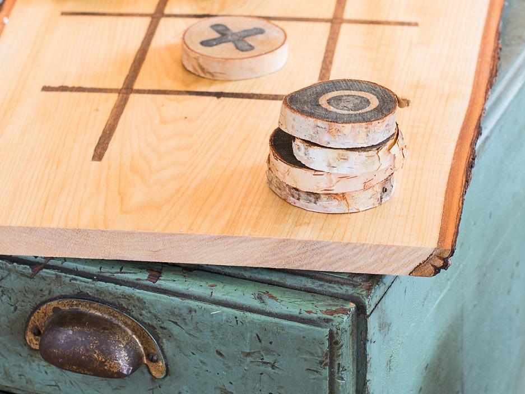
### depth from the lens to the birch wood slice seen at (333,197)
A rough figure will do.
81 cm

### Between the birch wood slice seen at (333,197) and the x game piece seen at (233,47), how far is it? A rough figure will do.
14 cm

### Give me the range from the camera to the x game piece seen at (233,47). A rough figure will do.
90 cm

